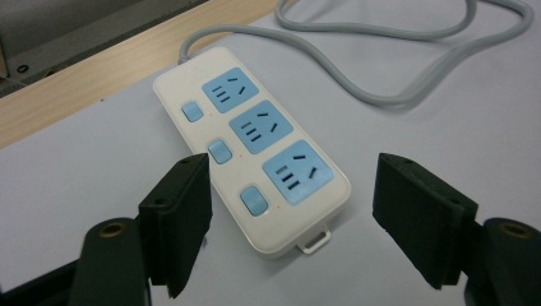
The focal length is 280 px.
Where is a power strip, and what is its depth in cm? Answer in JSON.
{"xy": [282, 186], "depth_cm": 16.9}
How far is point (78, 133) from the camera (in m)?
0.239
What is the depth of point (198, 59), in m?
0.229
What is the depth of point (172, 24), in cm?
33.7
